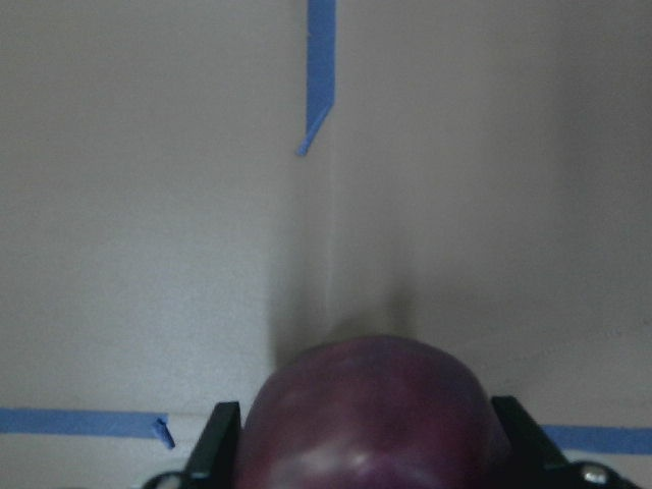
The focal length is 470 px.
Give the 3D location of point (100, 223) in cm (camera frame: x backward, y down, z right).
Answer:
(-17.6, -0.8, -8.5)

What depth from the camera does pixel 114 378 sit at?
179 millimetres

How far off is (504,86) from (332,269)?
88 mm

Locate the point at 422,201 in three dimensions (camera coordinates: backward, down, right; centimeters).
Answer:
(-16.8, -1.5, 3.3)

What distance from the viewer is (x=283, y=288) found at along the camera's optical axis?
0.567 feet

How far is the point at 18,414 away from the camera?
0.183 metres

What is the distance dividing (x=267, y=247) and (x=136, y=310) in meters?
0.055

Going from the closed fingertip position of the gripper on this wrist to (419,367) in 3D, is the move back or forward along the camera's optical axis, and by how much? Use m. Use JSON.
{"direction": "back", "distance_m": 0.026}

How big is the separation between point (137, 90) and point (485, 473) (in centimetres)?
16.8

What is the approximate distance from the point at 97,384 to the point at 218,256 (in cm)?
6.8

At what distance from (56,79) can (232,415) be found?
138 mm

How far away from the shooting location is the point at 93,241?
0.177 m

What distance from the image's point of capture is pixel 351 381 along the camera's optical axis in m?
0.129

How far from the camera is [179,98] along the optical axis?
17.2 cm

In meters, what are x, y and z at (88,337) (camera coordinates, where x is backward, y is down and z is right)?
(-0.179, 0.035, -0.091)

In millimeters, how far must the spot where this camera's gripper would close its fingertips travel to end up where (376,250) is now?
57

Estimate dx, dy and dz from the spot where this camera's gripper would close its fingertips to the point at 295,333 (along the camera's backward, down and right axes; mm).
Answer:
(-13, -25, -24)

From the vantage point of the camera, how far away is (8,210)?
179 mm

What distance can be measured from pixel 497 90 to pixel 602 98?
3.6cm

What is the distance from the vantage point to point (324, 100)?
168mm

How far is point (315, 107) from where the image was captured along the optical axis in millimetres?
169

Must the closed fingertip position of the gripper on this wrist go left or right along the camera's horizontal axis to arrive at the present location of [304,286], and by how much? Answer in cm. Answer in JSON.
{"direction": "left", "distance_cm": 2.0}
